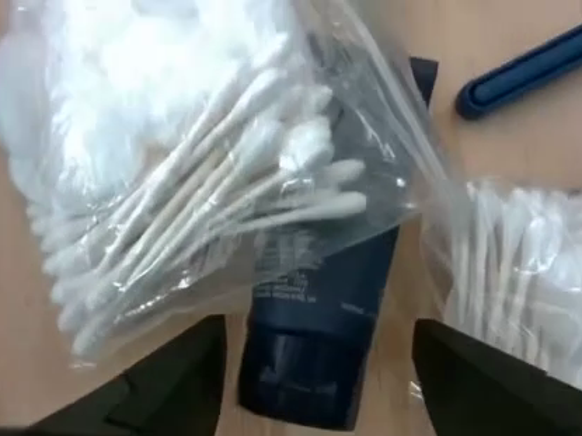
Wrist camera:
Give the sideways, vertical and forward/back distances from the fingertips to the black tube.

left 3 mm / up 8 mm / back 13 mm

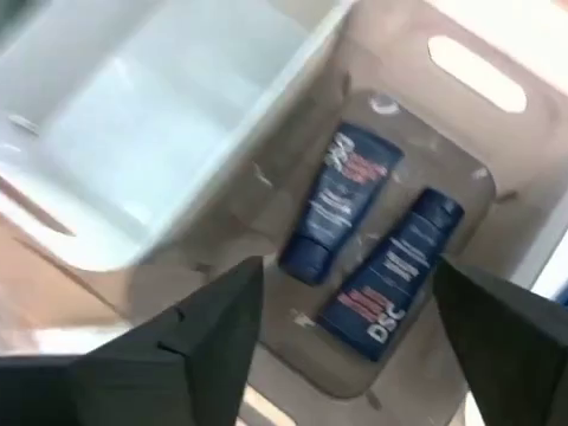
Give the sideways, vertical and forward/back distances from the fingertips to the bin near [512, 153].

right 102 mm / up 8 mm / forward 128 mm

